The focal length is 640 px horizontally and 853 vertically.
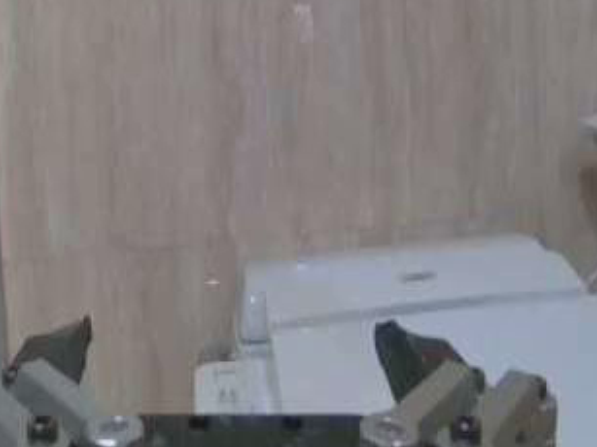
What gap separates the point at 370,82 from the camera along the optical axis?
957 millimetres

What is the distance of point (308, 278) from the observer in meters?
0.784

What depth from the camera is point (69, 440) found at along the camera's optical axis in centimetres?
13.5

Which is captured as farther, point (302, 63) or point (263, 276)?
point (302, 63)

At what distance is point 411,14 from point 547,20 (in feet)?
0.684

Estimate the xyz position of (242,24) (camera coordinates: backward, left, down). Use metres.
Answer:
(-0.915, 0.087, -0.221)

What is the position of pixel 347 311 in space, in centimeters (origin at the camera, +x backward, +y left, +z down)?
(-71.0, -4.8, 7.1)

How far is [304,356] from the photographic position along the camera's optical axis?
2.143ft

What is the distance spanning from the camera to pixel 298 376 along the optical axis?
0.630 metres

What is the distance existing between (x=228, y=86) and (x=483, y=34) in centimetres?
38.9

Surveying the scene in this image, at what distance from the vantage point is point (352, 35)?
0.944m

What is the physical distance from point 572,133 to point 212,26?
56.0 cm

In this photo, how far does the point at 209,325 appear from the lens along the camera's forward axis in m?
0.950

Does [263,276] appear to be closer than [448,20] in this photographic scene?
Yes

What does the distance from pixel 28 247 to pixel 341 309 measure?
483 mm

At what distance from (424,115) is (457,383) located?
0.840 m

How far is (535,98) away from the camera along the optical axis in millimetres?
999

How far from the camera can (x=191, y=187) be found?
0.927 metres

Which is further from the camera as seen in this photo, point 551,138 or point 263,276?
point 551,138

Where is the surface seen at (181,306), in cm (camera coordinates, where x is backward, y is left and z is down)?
(-94.0, 17.9, 9.3)

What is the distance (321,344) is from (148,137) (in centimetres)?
39.2
